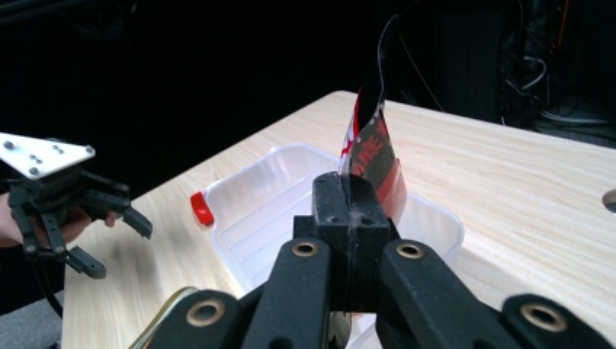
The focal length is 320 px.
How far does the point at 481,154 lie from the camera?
16.17 inches

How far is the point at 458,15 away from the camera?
3.905ft

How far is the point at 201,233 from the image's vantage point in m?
0.44

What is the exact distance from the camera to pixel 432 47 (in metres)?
1.32

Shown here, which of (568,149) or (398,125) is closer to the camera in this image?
(568,149)

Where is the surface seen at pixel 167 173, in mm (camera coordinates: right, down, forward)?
(-493, -2, 1111)

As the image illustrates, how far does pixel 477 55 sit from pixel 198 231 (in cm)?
125.3

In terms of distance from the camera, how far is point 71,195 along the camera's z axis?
0.35m

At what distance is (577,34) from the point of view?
1180 mm

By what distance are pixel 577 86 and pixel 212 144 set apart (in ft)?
4.80

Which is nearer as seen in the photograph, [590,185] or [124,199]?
[590,185]

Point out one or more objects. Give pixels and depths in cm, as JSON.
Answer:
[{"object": "tray", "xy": [240, 211], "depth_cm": 36.7}]

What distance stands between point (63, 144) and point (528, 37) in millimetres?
1537

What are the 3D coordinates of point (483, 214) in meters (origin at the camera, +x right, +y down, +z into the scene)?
(0.185, 0.042, 0.332)

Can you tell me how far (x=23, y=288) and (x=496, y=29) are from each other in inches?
75.52

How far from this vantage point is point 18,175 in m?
0.32

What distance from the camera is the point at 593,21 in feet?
3.69

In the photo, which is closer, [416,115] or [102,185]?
[102,185]
